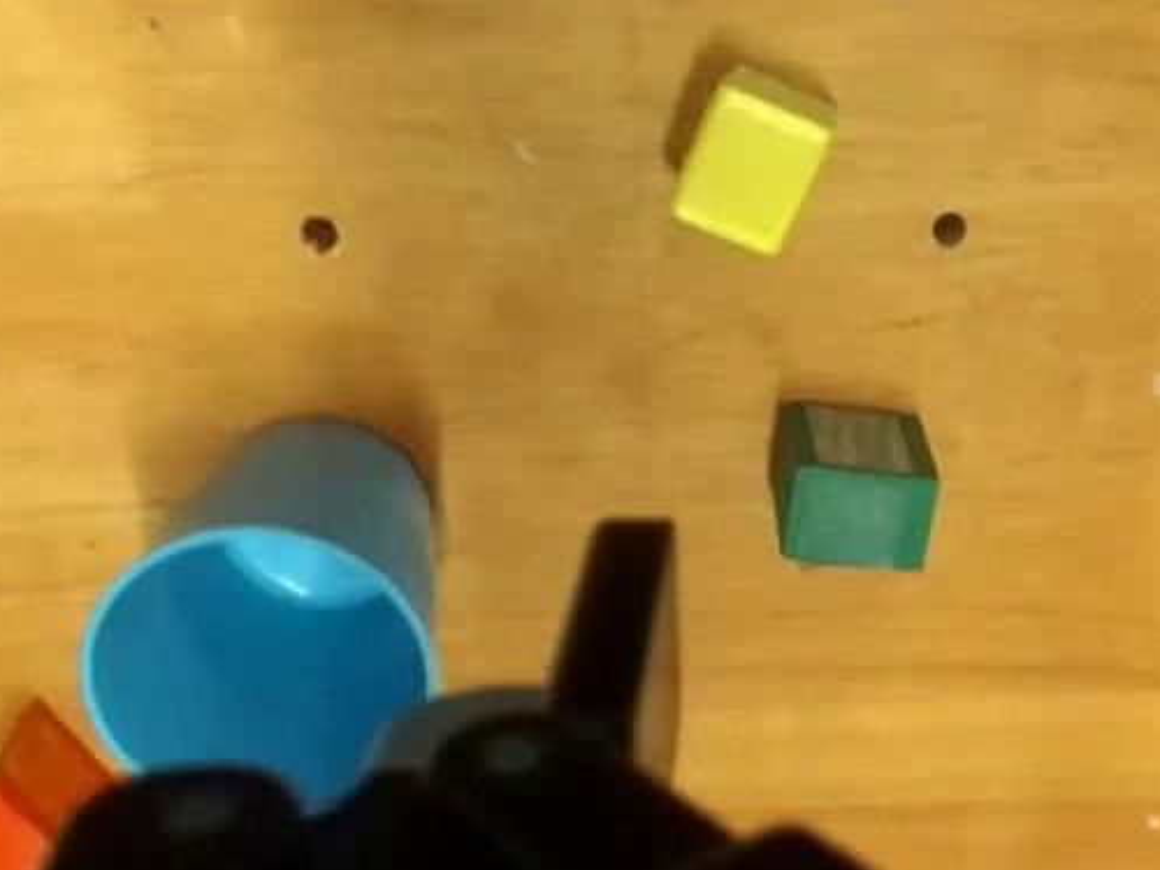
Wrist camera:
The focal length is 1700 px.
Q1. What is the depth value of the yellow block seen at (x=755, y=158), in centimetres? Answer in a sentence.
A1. In camera coordinates, the yellow block seen at (x=755, y=158) has a depth of 37.1 cm.

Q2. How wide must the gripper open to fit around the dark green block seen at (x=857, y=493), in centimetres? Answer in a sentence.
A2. The span of the dark green block seen at (x=857, y=493) from edge to edge is 4.0 cm.

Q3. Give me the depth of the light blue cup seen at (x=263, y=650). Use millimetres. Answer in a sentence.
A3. The estimated depth of the light blue cup seen at (x=263, y=650) from the camera is 421 mm.

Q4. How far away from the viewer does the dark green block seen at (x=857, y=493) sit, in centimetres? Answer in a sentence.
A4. The dark green block seen at (x=857, y=493) sits 40.8 cm from the camera.

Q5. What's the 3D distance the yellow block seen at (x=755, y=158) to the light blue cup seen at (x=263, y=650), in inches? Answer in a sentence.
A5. Going straight from the yellow block seen at (x=755, y=158) to the light blue cup seen at (x=263, y=650) covers 6.9 in.

